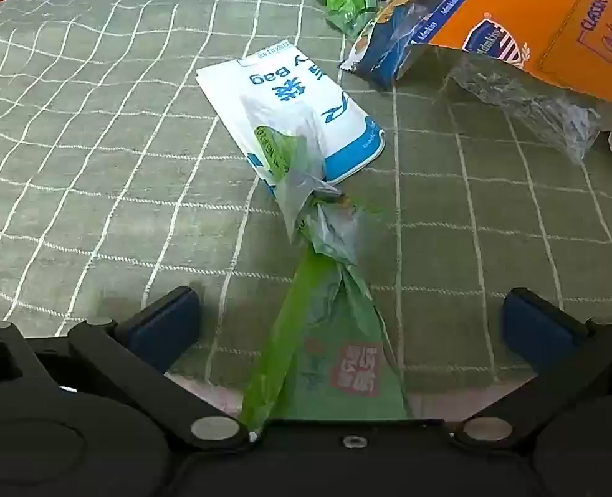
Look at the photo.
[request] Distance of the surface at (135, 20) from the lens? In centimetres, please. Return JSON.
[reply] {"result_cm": 30.3}
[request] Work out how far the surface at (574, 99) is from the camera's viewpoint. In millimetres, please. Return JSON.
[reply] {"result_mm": 162}
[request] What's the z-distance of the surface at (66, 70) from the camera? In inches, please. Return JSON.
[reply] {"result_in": 10.9}
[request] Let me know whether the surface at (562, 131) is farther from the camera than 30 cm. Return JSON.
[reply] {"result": false}
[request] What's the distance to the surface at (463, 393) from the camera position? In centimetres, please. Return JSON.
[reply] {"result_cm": 13.5}
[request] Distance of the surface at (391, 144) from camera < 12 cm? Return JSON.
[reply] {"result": false}
